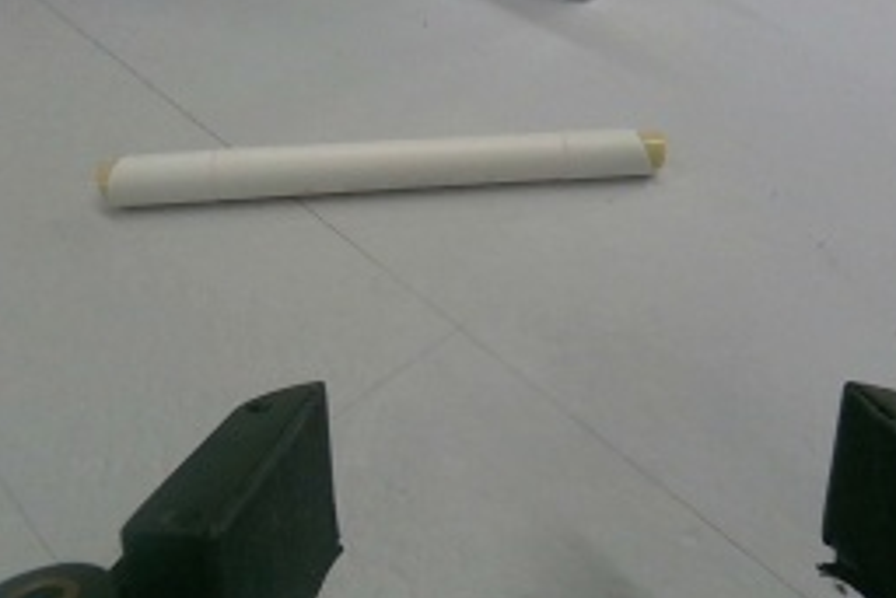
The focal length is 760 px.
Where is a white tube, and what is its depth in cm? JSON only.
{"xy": [603, 155], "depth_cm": 20.6}
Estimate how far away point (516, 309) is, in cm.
18.2
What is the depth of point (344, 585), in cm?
13.9
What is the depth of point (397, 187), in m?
0.204
